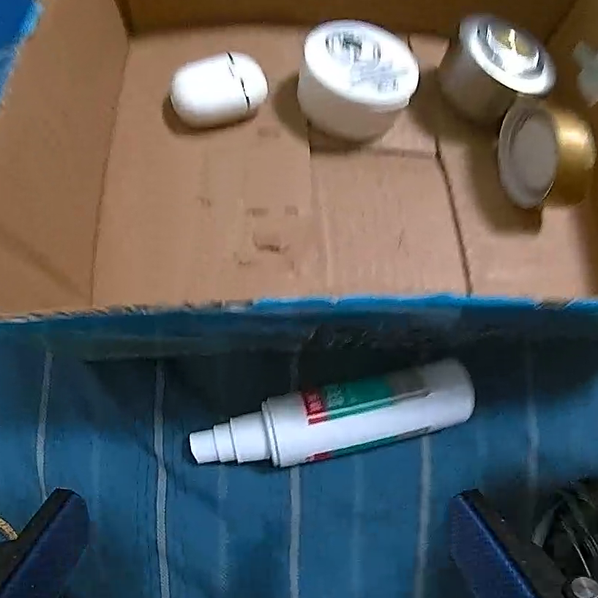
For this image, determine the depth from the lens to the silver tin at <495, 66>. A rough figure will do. 0.18 m
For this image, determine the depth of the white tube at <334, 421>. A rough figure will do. 0.19 m
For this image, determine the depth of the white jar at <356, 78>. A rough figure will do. 0.20 m
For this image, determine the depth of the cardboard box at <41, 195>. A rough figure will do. 0.16 m
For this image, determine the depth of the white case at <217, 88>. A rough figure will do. 0.21 m
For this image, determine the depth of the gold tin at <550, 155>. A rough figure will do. 0.17 m
